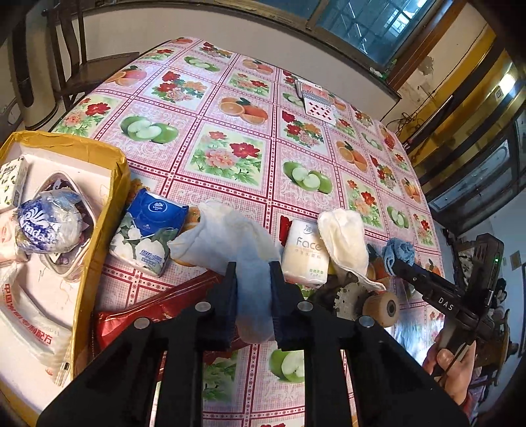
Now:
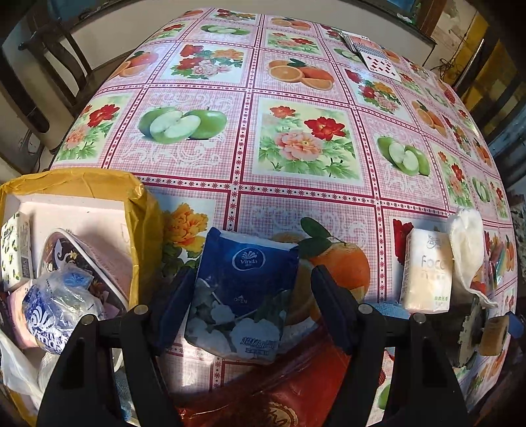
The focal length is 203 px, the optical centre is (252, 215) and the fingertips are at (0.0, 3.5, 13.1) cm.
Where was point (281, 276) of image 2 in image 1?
[173, 220]
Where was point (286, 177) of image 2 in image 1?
[205, 175]
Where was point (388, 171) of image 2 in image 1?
[286, 184]
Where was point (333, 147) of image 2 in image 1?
[245, 163]
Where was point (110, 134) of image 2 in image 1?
[100, 125]
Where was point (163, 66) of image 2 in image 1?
[148, 85]
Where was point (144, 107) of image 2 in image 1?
[127, 112]
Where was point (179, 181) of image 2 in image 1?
[138, 165]
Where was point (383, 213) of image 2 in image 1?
[272, 209]
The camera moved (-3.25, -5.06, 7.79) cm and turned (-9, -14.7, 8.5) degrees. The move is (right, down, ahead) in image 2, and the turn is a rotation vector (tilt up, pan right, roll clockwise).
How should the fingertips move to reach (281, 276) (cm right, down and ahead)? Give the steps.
Same point in image 1: (173, 220)
Lens distortion: small
With the camera's turn undone = (173, 220) rotated by (9, 14.7, -8.5) degrees = (228, 196)
Disparity in y = 196 - 276 = -80 px
Pixels from centre = 196 - 215 = -19 px
Depth = (focal length · move down - pixels from centre · move ahead) / disparity = (203 · (-5.06) - (-19) · 7.79) / (-80) = (-1027.18 - (-148.01)) / (-80) = -879.17 / (-80) = 11.0 cm
Right of the camera ≈ 1.6 cm
Down from the camera ≈ 3.5 cm
From the fingertips = (right, down, depth) - fingertips = (1.6, 3.5, 11.0) - (0.0, 3.5, 13.1) = (1.6, 0.0, -2.1) cm
Between the fingers? yes
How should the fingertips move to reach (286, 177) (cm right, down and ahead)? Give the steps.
Same point in image 1: (205, 175)
Lens distortion: too large to triangulate
Depth by eye ≈ 15.8 cm
Right of the camera = (x - centre x) · depth / focal length = (286 - 252) · 15.8 / 203 = 2.6 cm
Down from the camera = (y - centre y) · depth / focal length = (177 - 215) · 15.8 / 203 = -3.0 cm
From the fingertips = (right, down, depth) - fingertips = (2.6, -3.0, 15.8) - (0.0, 3.5, 13.1) = (2.6, -6.5, 2.7) cm
Between the fingers? no
